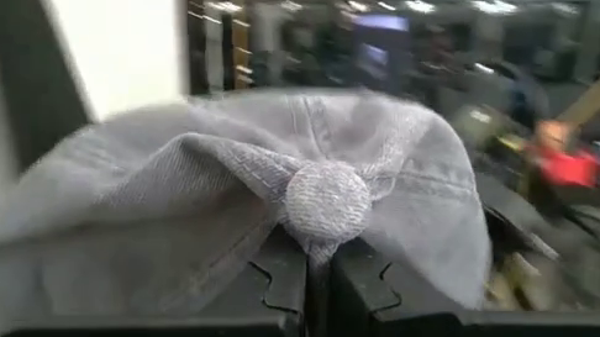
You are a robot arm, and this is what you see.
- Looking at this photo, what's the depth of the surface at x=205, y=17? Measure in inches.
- 136.8 inches
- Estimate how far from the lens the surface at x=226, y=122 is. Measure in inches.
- 4.8 inches
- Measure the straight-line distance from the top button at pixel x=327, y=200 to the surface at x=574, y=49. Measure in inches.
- 151.2 inches
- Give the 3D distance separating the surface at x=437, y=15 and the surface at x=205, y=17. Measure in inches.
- 77.3 inches
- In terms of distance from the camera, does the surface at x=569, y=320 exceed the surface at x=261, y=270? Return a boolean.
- false
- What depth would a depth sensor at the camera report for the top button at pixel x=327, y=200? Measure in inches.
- 3.4 inches
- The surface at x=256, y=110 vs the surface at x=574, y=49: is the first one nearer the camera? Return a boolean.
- true
